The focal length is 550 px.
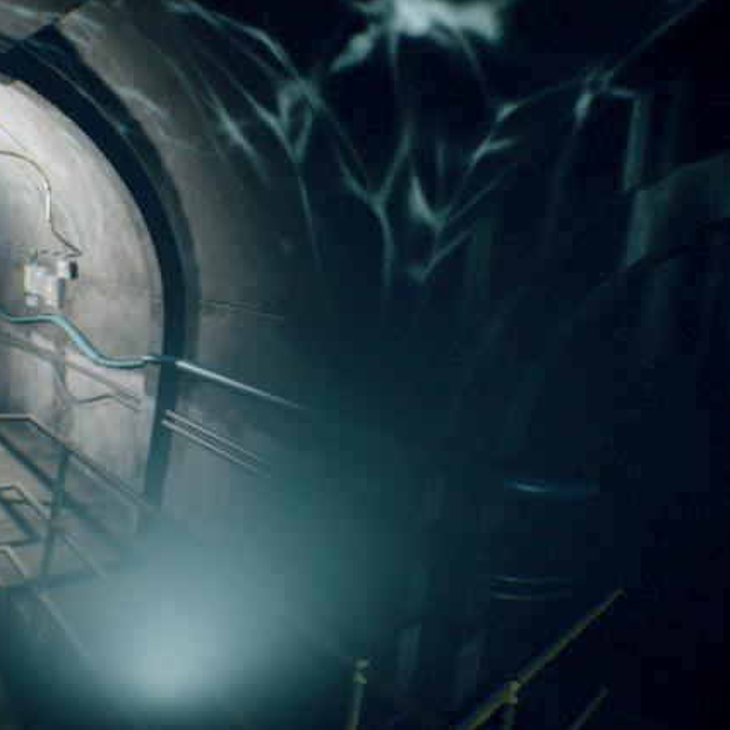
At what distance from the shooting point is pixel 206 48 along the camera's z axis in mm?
2848

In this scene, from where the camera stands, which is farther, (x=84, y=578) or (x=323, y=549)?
(x=84, y=578)

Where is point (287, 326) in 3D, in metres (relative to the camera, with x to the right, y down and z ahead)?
(-0.60, -0.31, 4.14)

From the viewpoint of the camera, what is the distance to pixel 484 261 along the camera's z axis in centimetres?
312

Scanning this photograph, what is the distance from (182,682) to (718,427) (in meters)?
3.32

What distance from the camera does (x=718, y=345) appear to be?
283 cm

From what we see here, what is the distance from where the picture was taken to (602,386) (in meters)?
3.18

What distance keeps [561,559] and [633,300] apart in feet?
4.96

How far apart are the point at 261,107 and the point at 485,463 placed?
248cm

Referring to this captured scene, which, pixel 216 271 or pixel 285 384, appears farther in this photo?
pixel 216 271

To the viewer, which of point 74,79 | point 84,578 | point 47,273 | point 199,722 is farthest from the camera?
point 47,273

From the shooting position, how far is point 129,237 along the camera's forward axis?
539 cm

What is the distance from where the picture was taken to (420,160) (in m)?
2.74

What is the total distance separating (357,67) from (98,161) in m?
2.88

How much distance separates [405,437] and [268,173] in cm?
193

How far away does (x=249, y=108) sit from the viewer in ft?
10.3

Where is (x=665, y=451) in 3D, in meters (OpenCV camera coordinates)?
(1.54, 0.42, 2.98)

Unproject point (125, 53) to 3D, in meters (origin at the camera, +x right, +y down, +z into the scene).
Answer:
(-1.53, -1.98, 3.20)

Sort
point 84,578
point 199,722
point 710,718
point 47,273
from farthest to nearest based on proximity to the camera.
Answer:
point 47,273 > point 84,578 > point 199,722 > point 710,718

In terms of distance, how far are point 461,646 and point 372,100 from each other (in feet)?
10.1

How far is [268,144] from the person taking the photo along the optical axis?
332 centimetres

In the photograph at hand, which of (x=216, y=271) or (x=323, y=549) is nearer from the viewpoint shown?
(x=323, y=549)

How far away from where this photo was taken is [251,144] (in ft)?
11.2
